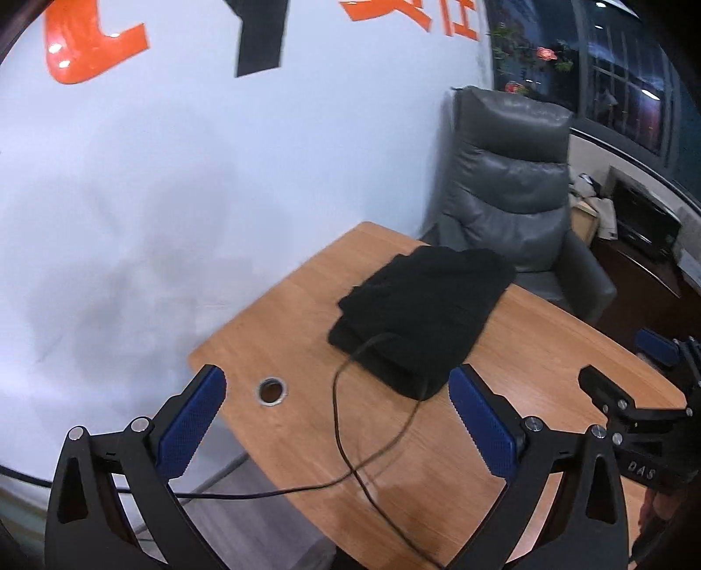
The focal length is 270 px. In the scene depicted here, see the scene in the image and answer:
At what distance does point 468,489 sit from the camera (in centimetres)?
32.0

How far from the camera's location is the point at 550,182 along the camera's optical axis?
0.794 m

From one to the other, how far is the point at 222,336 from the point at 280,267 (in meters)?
0.249

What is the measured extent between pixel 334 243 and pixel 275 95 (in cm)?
49.2

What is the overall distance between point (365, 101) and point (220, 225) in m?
0.556

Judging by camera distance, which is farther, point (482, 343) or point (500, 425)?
point (482, 343)

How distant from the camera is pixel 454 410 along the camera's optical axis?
1.409ft

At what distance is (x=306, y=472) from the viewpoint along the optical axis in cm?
39.4

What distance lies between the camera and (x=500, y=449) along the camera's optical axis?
60 millimetres

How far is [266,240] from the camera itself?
2.201ft

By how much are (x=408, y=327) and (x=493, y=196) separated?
0.833m

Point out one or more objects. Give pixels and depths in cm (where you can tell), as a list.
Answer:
- grey leather armchair (513, 193): 89.4 cm
- wooden table (548, 351): 45.6 cm
- black garment (421, 316): 49.3 cm
- black cable (336, 422)

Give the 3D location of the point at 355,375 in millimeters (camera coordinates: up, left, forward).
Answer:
(-168, -28, 523)

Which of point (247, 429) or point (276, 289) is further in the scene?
point (276, 289)

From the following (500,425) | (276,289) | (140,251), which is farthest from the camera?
(276,289)

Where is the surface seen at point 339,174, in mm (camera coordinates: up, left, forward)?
(342, 7, 739)

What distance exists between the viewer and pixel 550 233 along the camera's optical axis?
886mm

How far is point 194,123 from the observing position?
15.67 inches
